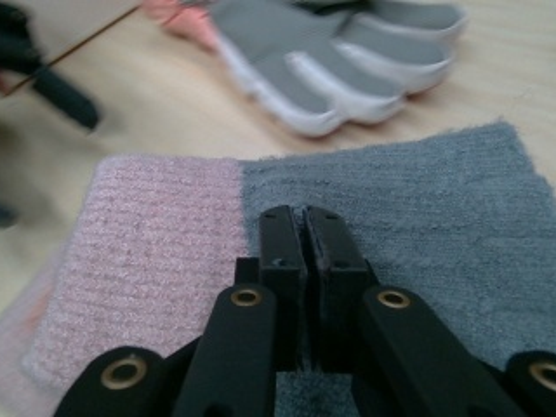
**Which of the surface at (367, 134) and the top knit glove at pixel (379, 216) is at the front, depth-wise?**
Looking at the surface at (367, 134) and the top knit glove at pixel (379, 216), the camera sits closer to the top knit glove at pixel (379, 216).

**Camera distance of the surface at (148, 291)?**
From where the picture was taken, the surface at (148, 291) is about 145 mm away.

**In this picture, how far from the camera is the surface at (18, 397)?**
The surface at (18, 397) lies at roughly 157 mm from the camera.

